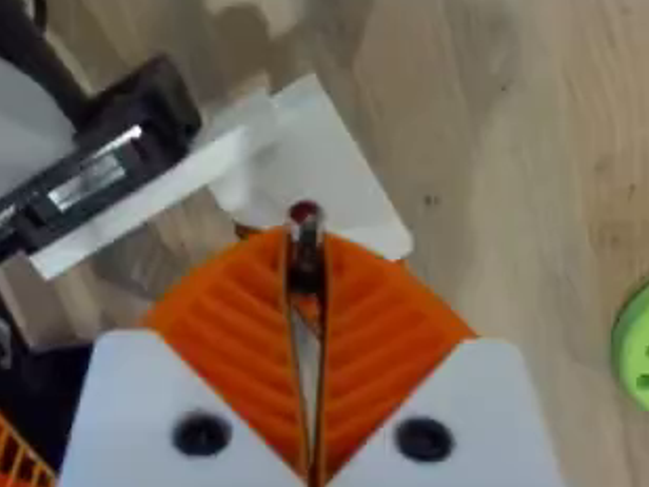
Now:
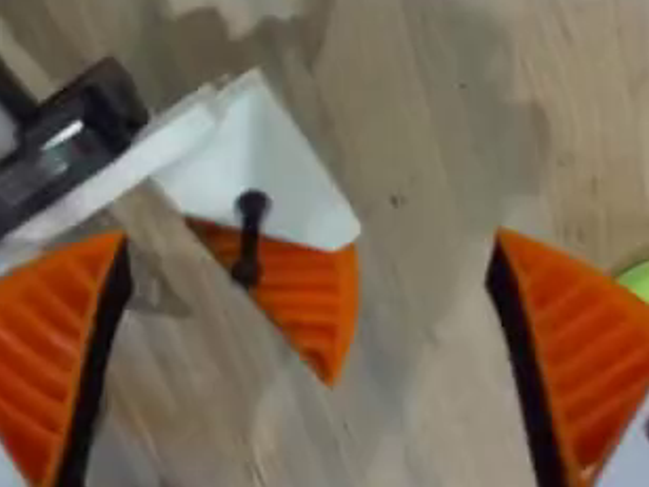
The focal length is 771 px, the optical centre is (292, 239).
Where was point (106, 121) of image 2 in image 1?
[167, 127]
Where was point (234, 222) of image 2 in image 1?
[289, 226]
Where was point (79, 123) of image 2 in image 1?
[137, 128]
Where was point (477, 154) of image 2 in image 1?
[514, 157]
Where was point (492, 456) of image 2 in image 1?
hidden
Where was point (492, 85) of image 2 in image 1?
[532, 87]
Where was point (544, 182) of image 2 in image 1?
[581, 186]
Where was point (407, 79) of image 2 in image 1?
[446, 79]
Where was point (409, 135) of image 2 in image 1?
[446, 136]
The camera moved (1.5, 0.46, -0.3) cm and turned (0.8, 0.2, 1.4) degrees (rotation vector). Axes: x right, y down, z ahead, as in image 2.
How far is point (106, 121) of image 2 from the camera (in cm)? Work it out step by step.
Same point in image 1: (167, 127)
Lens distortion: small
Corrected for the turn = (167, 127) rotated by (-0.8, -0.2, -1.4) degrees = (162, 141)
Parallax in x = 162 - 106 = 56 px
Pixels from centre = 162 - 292 = -130 px
Depth = (focal length * move right - pixels from centre * move ahead) / parallax = (771 * 1.5 - (-130) * (-0.3)) / 56 = (1156.5 - 39) / 56 = 1117.5 / 56 = 20.0 cm
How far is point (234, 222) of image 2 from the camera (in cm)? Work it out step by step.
Same point in image 1: (289, 226)
Lens distortion: small
Corrected for the turn = (289, 226) rotated by (-0.8, -0.2, -1.4) degrees = (286, 237)
Parallax in x = 286 - 234 = 52 px
Pixels from centre = 286 - 292 = -6 px
Depth = (focal length * move right - pixels from centre * move ahead) / parallax = (771 * 1.5 - (-6) * (-0.3)) / 52 = (1156.5 - 1.8) / 52 = 1154.7 / 52 = 22.2 cm
